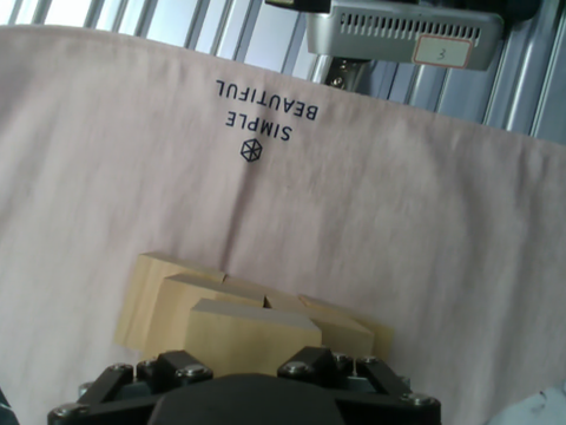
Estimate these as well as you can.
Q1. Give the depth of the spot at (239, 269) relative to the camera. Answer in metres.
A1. Looks like 0.412 metres.

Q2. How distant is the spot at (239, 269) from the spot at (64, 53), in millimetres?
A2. I get 214 millimetres.

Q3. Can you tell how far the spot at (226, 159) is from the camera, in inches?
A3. Maybe 16.3 inches.

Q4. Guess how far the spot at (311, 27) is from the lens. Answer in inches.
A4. Maybe 9.6 inches.

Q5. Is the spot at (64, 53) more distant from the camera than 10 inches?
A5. Yes.

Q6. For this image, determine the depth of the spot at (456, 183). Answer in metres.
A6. Roughly 0.428 metres from the viewpoint.

